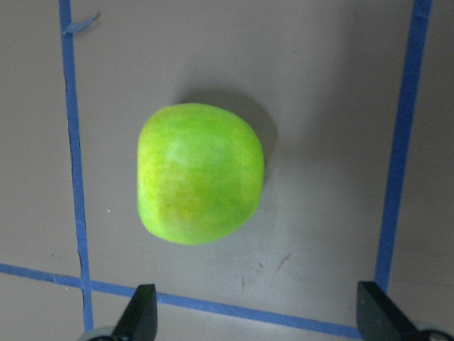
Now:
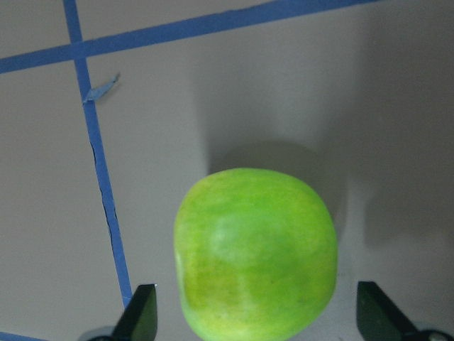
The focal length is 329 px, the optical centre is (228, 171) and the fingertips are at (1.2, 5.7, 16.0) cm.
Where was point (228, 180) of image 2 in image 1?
[187, 107]
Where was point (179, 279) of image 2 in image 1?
[139, 177]
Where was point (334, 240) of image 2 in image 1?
[261, 163]
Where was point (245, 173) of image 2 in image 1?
[200, 105]
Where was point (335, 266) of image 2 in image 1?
[260, 183]
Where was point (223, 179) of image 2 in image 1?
[183, 106]
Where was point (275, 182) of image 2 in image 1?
[223, 113]
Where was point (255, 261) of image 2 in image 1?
[201, 164]
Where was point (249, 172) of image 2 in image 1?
[204, 105]
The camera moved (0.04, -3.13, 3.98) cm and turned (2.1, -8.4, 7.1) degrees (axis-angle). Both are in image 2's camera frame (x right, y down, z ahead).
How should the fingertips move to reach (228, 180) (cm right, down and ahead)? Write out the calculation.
Same point in image 1: (187, 107)
Lens distortion: small
With the camera's turn undone = (187, 107) rotated by (-2.1, 8.4, -7.1) degrees = (229, 122)
Disparity in y = 122 - 180 = -58 px
Pixels from centre = 122 - 171 = -49 px
Depth = (focal length * move down - pixels from centre * move ahead) / disparity = (329 * (-3.13) - (-49) * 3.98) / (-58) = (-1029.77 - (-195.02)) / (-58) = -834.75 / (-58) = 14.4 cm
Right of the camera = (x - centre x) * depth / focal length = (228 - 228) * 14.4 / 329 = 0.0 cm
Down from the camera = (y - centre y) * depth / focal length = (180 - 171) * 14.4 / 329 = 0.4 cm
Offset = (right, down, depth) - fingertips = (0.0, 0.4, 14.4) - (1.2, 5.7, 16.0) = (-1.2, -5.3, -1.6) cm
Is that point where the fingertips would close? no
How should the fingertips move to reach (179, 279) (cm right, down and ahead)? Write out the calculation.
Same point in image 1: (139, 177)
Lens distortion: small
With the camera's turn undone = (139, 177) rotated by (-2.1, 8.4, -7.1) degrees = (191, 196)
Disparity in y = 196 - 279 = -83 px
Pixels from centre = 196 - 171 = 25 px
Depth = (focal length * move down - pixels from centre * move ahead) / disparity = (329 * (-3.13) - 25 * 3.98) / (-83) = (-1029.77 - 99.5) / (-83) = -1129.27 / (-83) = 13.6 cm
Right of the camera = (x - centre x) * depth / focal length = (179 - 228) * 13.6 / 329 = -2.0 cm
Down from the camera = (y - centre y) * depth / focal length = (279 - 171) * 13.6 / 329 = 4.5 cm
Offset = (right, down, depth) - fingertips = (-2.0, 4.5, 13.6) - (1.2, 5.7, 16.0) = (-3.2, -1.2, -2.4) cm
Is that point where the fingertips would close? maybe
